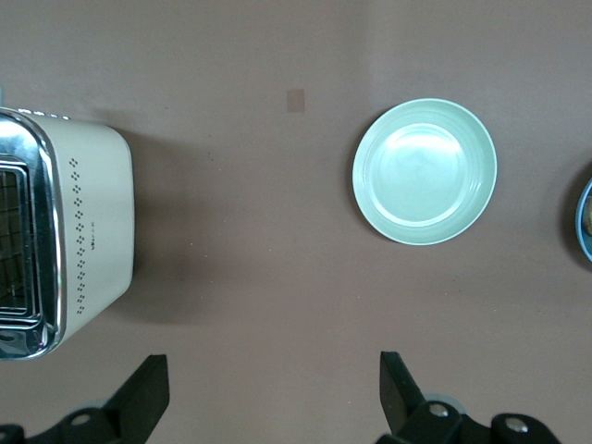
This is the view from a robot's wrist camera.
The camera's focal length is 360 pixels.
How wide should I open the fingers to get around the mint-green plate seen at (426, 164)? around 19.8 centimeters
